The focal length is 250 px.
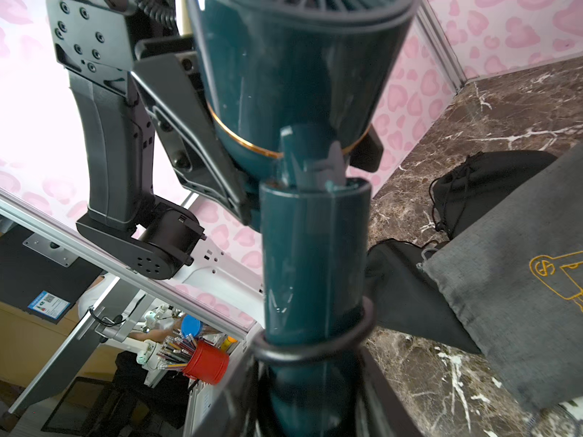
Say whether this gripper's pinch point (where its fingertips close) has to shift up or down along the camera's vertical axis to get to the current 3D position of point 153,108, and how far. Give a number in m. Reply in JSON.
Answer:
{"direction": "up", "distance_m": 0.099}

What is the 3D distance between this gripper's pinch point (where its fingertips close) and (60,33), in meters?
0.271

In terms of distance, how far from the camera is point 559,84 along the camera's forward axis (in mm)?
452

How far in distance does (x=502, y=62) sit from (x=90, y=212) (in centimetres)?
93.1

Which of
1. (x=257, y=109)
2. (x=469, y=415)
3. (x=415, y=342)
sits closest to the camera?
(x=257, y=109)

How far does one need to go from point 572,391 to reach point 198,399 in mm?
904

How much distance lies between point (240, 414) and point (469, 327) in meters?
0.342

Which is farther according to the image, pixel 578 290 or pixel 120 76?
pixel 578 290

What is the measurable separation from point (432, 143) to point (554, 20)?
0.300m

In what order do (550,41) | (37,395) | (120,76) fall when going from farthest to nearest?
(37,395) > (550,41) > (120,76)

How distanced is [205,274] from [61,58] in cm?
27.1

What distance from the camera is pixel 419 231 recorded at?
511mm

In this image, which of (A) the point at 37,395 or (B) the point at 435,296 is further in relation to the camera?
(A) the point at 37,395

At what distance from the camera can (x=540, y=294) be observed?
272 mm

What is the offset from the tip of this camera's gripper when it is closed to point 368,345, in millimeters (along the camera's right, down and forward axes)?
(139, 171, 357)

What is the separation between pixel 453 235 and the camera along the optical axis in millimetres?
392

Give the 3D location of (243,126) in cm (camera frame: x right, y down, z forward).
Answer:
(-1.5, -2.7, 7.9)

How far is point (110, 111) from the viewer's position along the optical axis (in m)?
0.230

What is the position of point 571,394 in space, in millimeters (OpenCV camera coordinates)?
(280, 164, 227)

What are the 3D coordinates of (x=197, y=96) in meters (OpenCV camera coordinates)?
(-0.041, -0.050, 0.110)

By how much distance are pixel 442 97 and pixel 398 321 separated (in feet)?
2.376

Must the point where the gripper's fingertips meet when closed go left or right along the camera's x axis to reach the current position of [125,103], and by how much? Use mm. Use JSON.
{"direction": "left", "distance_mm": 151}

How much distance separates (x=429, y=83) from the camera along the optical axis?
0.741 m

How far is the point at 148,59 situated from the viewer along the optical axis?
115 millimetres

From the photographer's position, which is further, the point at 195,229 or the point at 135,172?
the point at 195,229

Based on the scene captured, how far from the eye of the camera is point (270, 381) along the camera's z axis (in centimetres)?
7.4

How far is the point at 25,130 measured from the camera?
1.875 feet
